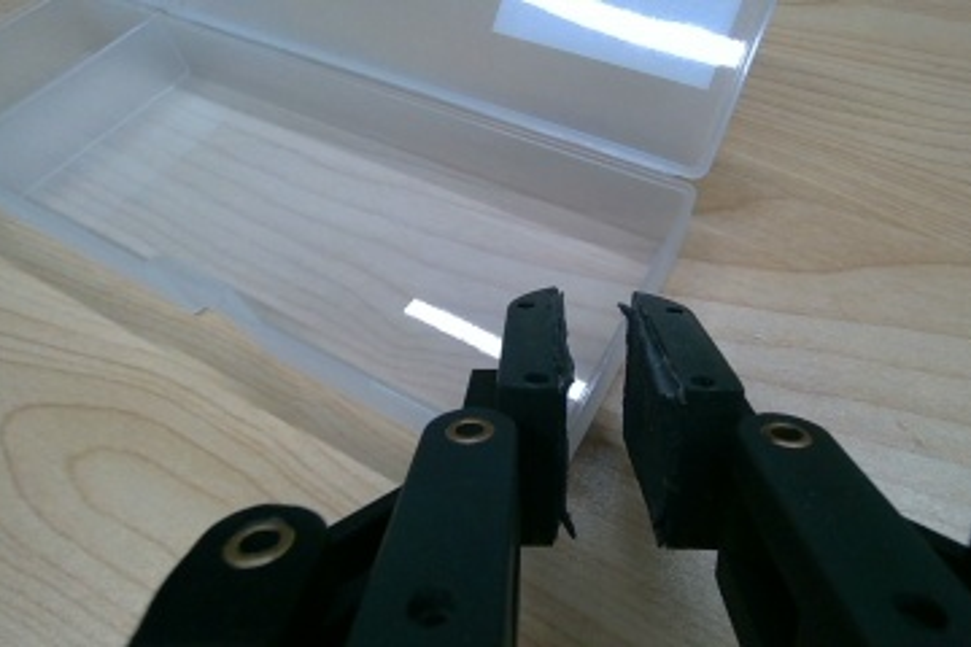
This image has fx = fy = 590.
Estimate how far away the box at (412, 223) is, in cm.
15.6
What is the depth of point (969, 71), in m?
0.173
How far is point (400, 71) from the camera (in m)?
0.158
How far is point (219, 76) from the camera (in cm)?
18.4
